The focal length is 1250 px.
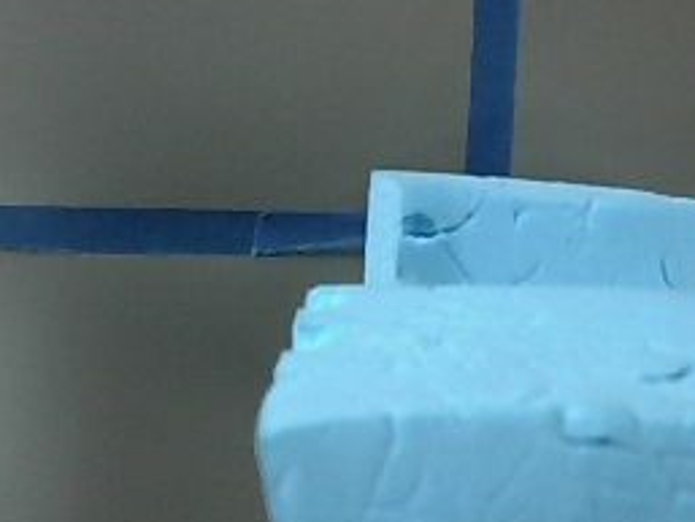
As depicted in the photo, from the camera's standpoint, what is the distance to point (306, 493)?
0.139m

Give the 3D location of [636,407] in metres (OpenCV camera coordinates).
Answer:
(0.032, 0.016, 0.137)

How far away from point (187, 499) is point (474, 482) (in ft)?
0.501

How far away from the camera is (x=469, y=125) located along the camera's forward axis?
0.273 metres

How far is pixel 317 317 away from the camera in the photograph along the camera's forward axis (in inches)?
6.36

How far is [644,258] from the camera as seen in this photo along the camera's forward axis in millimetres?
213

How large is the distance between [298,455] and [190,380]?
14.2cm

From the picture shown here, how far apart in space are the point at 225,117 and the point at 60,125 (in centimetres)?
3.5

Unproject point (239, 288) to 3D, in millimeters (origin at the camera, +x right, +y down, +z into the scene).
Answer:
(-23, 6, 276)

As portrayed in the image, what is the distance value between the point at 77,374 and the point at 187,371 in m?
0.024

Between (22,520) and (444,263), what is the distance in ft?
0.402

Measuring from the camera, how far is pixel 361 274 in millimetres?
276

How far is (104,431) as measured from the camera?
10.97 inches

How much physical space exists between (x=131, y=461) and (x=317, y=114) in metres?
0.085

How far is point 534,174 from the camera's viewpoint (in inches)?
10.77

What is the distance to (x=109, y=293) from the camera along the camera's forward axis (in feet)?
0.906

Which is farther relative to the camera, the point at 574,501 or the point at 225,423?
the point at 225,423

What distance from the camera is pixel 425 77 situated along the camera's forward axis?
0.892 feet

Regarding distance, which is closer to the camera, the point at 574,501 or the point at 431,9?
the point at 574,501

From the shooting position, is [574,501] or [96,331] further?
[96,331]

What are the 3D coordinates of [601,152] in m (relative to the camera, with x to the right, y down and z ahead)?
(0.056, -0.024, 0.273)
